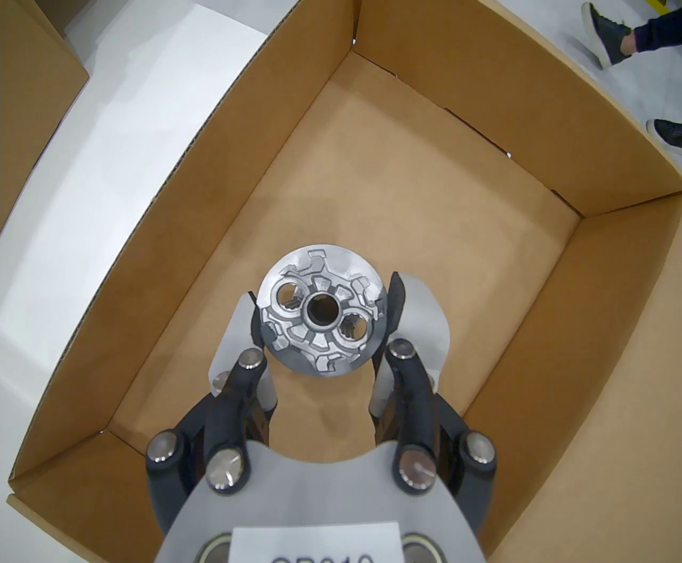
Depth of the round grey metal hub at column 319, row 311 from the viewer?
[A] 8.5 inches [B] 6.0 inches [C] 12.1 inches [D] 4.2 inches
=> [D]
Let's figure out how wide the round grey metal hub at column 319, row 311 is.
[A] 2.0 inches [B] 0.3 inches [C] 0.5 inches [D] 1.0 inches
=> [A]
